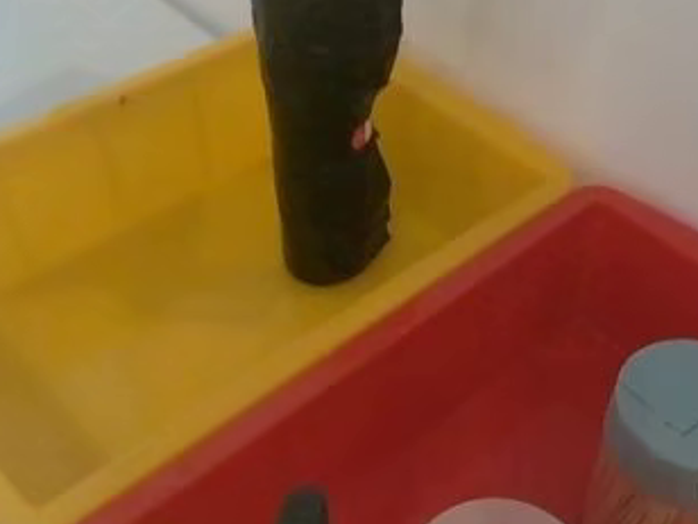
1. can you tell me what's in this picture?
a yellow bin and a red bin sit side by side near a pale wall, with a black wrapped-looking object over the yellow one and a jar with a blue-grey lid in the red one.
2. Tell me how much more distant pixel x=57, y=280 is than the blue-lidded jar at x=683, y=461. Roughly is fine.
around 0.17 m
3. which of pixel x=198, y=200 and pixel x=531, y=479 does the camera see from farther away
pixel x=198, y=200
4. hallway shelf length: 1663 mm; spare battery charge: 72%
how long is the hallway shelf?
1663 mm
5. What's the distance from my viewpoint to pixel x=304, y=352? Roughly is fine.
around 0.29 m
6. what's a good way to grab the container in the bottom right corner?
grip it gently around its sides
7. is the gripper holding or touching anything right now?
it's hard to tell, since nothing is clearly seen in its grip.
